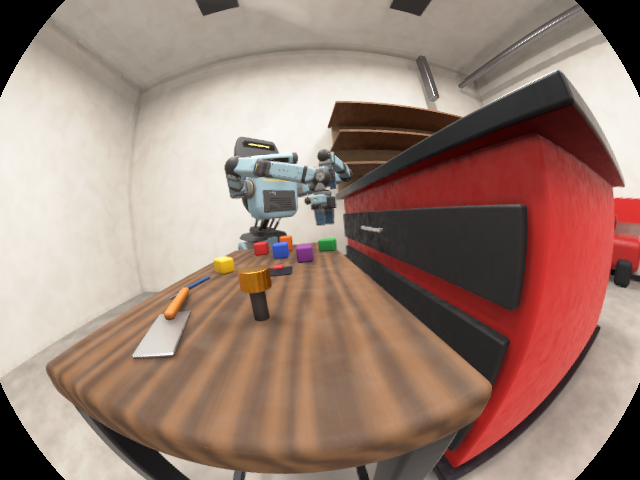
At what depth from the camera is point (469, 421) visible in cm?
9.2

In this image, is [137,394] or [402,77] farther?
[402,77]

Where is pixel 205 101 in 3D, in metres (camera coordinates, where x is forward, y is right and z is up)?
(2.754, -2.002, 2.422)

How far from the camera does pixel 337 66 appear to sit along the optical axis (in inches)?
114.07

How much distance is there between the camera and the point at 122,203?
2558mm

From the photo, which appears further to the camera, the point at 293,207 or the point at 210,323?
the point at 293,207

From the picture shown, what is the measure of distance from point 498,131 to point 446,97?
15.091 ft

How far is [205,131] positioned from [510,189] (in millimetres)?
3813

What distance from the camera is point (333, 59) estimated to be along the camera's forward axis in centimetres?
287.2

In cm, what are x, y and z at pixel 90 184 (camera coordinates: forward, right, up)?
(174.1, -347.9, 84.1)

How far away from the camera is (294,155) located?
4.540ft

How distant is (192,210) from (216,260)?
3038 millimetres

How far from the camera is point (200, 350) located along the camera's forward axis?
18.6 cm

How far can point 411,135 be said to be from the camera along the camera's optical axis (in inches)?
90.42

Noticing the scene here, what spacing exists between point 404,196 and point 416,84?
12.984 feet

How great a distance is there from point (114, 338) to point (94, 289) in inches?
136.40

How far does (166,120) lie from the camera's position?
270.4 cm

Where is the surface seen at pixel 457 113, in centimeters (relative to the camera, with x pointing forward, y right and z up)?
(318.7, 286.5, 263.6)

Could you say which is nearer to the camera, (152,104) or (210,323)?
(210,323)

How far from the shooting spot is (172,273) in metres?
3.02

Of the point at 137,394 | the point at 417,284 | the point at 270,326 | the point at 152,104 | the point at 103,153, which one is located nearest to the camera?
the point at 137,394

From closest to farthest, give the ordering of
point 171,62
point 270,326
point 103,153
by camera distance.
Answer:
point 270,326, point 103,153, point 171,62

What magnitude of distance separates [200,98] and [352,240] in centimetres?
359.6
